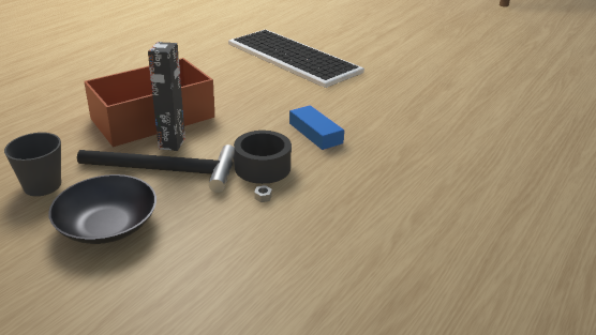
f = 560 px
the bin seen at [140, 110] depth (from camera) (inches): 40.6
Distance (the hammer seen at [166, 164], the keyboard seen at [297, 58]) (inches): 21.3
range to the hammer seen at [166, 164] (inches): 37.7
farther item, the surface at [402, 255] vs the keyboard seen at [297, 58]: keyboard seen at [297, 58]
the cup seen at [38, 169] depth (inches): 33.9
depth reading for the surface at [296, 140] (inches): 42.3
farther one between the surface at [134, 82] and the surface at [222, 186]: surface at [134, 82]
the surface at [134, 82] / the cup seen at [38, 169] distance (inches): 13.4
